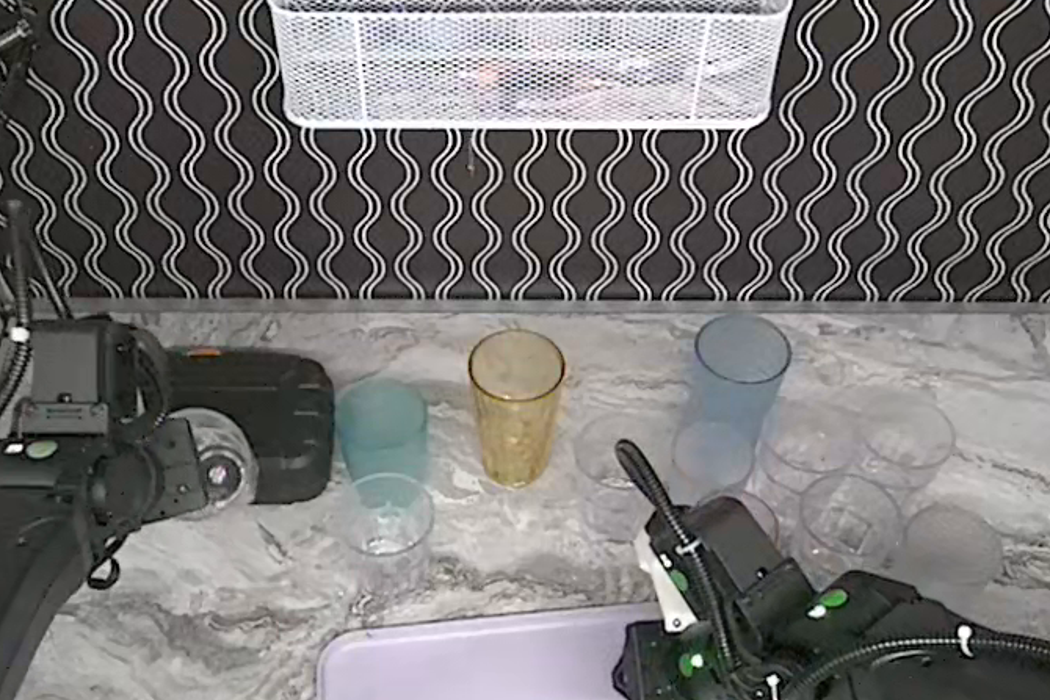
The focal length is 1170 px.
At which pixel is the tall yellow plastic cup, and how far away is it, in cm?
(517, 395), 97.5 cm
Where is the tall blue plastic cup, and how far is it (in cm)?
(740, 360), 99.4 cm
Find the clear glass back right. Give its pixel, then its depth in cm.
(906, 434), 107.0 cm
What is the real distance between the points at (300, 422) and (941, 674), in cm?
64.5
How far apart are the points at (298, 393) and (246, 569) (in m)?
0.167
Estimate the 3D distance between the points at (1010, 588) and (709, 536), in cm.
47.1
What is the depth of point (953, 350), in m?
1.198
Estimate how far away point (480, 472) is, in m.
1.094
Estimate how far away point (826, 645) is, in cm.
63.0
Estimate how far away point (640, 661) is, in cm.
78.7
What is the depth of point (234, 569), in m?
1.032
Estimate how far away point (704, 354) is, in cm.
100.9
